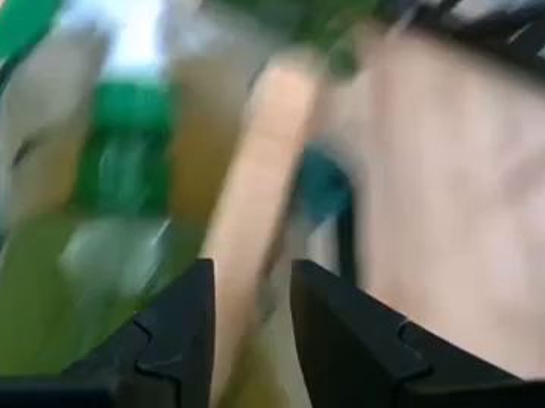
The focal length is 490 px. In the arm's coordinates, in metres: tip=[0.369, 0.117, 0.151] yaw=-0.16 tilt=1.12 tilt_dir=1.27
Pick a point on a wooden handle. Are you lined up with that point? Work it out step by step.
Wooden handle: pixel (255, 211)
Going straight down, the gripper lands: below the image
Gap right in the image ≈ 0.004 m
Gap up in the image ≈ 0.027 m
Image right, in the arm's axes = (cos(yaw), sin(yaw)) = (cos(-0.16), sin(-0.16)) = (0.987, -0.159)
Image up, in the arm's axes = (-sin(yaw), cos(yaw)) = (0.159, 0.987)
Move = gap right * image right + gap up * image up = 0.004 * (0.987, -0.159) + 0.027 * (0.159, 0.987) = (0.008, 0.026) m
Target = tip + move = (0.369, 0.117) + (0.008, 0.026) = (0.377, 0.143) m
Distance to move = sqrt(0.008^2 + 0.026^2) = 0.027 m
Lined up (within 0.02 m)? 0.027 >= 0.02, so no
